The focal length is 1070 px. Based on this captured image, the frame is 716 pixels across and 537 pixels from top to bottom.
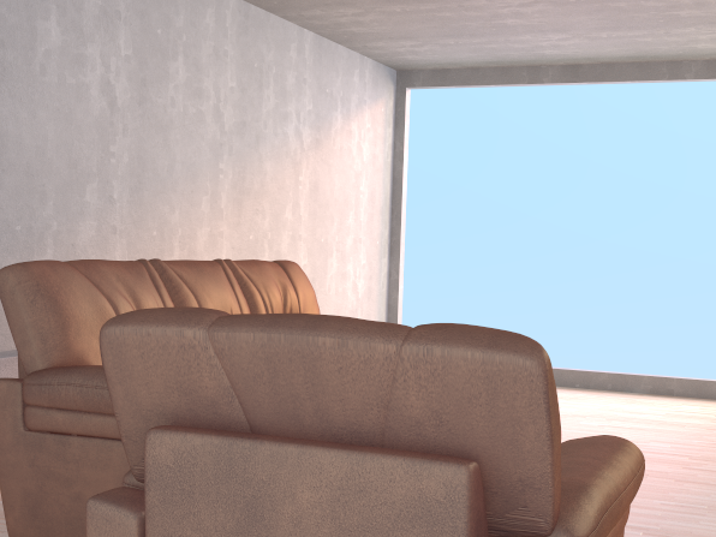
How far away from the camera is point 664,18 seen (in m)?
6.50

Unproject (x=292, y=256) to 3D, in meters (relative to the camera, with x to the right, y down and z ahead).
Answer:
(-0.44, -0.08, 7.13)

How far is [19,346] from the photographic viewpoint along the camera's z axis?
3338 millimetres

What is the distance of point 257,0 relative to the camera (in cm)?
639

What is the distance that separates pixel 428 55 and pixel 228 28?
2.19 m

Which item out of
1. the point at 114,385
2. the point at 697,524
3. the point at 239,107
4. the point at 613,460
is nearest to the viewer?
the point at 114,385

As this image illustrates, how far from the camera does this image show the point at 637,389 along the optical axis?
315 inches

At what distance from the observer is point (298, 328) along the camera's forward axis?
1808mm

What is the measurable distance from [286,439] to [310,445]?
58 millimetres

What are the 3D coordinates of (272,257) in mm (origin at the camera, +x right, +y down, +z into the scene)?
(-553, -68, 6860)

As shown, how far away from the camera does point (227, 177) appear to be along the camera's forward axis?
6.30m

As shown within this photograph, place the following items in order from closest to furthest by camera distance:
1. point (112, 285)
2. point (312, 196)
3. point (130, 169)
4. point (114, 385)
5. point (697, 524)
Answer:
point (114, 385) < point (112, 285) < point (697, 524) < point (130, 169) < point (312, 196)

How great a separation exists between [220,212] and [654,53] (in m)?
3.43

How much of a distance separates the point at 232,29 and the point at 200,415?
15.3 ft

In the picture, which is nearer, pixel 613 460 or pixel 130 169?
pixel 613 460

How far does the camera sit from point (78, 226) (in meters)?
5.03

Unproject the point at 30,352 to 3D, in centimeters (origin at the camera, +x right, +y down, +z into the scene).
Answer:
(-102, 26, 332)

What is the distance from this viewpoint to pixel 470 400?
5.64 ft

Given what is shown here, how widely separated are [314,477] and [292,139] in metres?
5.42

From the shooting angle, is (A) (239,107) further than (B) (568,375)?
No

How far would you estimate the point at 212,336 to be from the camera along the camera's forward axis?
1.87 m

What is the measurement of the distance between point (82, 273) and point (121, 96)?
1941mm

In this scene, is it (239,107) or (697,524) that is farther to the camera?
(239,107)
